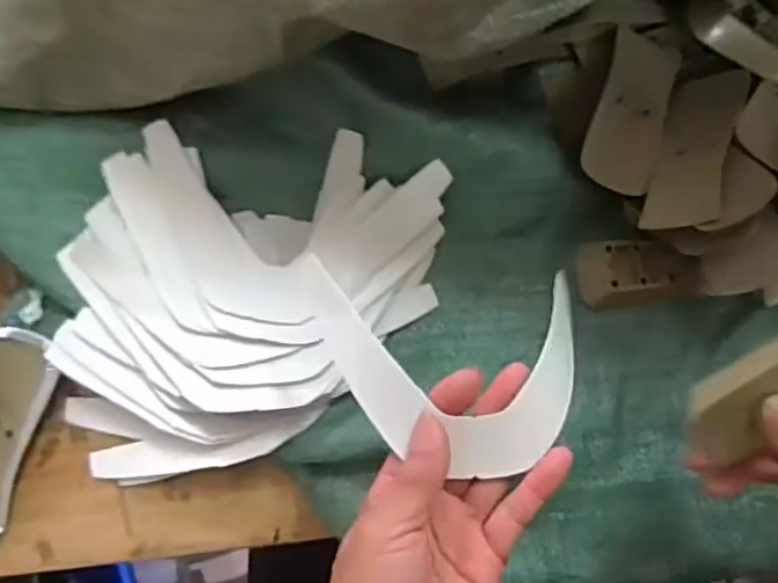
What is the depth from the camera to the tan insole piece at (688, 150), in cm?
38.3
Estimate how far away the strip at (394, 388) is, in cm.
31.9
